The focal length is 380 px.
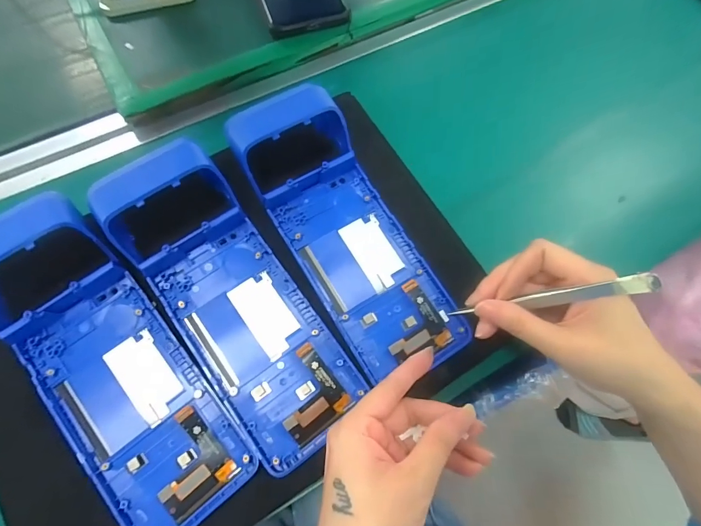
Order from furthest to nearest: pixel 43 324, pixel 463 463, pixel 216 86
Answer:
pixel 216 86, pixel 43 324, pixel 463 463

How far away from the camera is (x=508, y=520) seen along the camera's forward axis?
1.083 m

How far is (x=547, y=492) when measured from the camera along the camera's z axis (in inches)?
40.15

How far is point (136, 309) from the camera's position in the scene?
26.1 cm

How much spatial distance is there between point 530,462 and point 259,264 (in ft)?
3.609

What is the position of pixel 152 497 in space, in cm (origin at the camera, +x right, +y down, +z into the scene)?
(-11.9, 14.0, 22.9)

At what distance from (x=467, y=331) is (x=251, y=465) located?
16.7cm

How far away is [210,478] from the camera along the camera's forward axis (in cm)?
23.5

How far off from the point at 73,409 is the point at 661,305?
0.725 metres

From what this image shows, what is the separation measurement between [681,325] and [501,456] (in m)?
0.717

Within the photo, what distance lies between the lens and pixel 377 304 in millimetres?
276

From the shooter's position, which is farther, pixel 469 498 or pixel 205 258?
pixel 469 498

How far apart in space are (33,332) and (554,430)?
3.718 ft

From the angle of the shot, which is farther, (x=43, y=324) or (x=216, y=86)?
(x=216, y=86)

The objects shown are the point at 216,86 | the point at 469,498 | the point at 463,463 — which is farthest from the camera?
the point at 469,498

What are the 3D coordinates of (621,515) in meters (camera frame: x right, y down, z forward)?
(0.631, 0.588, 0.891)

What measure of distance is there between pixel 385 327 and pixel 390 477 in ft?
0.324

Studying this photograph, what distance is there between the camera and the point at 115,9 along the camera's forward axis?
34.7cm

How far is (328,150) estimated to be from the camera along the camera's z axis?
13.27 inches

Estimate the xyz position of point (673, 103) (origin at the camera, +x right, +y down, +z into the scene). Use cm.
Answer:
(33.9, -16.7, 40.2)

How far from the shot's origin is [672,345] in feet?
1.925

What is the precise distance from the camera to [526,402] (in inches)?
41.32

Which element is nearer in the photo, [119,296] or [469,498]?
[119,296]
